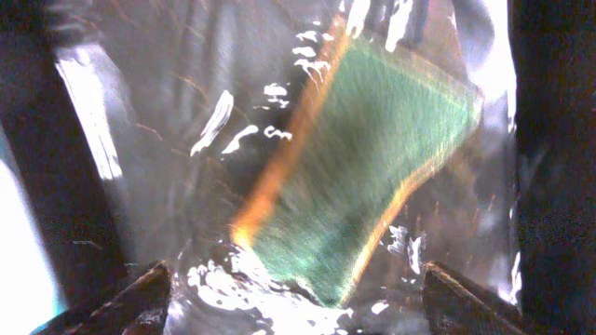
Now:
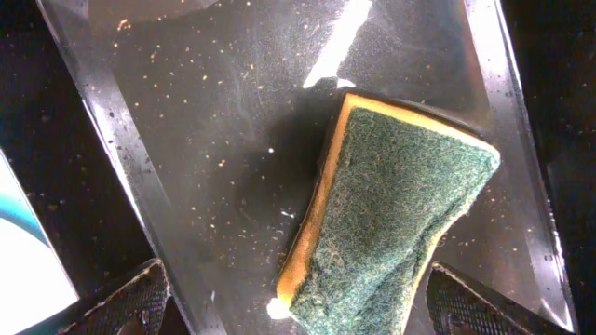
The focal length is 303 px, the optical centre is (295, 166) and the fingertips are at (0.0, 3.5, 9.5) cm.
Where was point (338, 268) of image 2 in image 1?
[304, 205]
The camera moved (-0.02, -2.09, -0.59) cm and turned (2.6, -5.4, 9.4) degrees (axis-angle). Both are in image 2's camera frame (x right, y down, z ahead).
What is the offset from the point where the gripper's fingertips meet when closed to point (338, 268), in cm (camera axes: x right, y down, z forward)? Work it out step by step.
Match in image 1: (304, 205)
Lens distortion: small
With the camera's turn undone = (304, 205) rotated by (-2.6, 5.4, -9.4) degrees = (340, 215)
Parallax in y = 215 - 268 = -53 px
Pixels from centre = 215 - 166 = 49 px
Depth = (focal length * move down - pixels from centre * move ahead) / parallax = (303 * (-2.09) - 49 * (-0.59)) / (-53) = (-633.27 - (-28.91)) / (-53) = -604.36 / (-53) = 11.4 cm
Right of the camera = (x - centre x) * depth / focal length = (338 - 295) * 11.4 / 303 = 1.6 cm
Down from the camera = (y - centre y) * depth / focal length = (268 - 166) * 11.4 / 303 = 3.8 cm
From the fingertips = (right, down, depth) - fingertips = (1.6, 3.8, 11.4) - (0.0, 3.5, 9.5) = (1.6, 0.3, 1.9) cm
Would closing now pinch that exact spot? no
